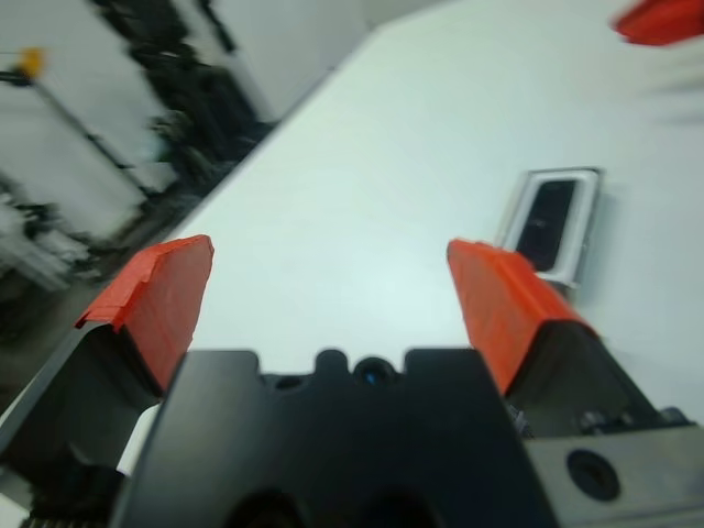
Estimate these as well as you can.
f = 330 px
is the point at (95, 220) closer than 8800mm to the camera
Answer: yes
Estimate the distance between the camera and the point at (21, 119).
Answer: 2987mm
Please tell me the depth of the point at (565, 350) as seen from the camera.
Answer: 70mm
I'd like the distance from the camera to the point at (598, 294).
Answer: 195mm
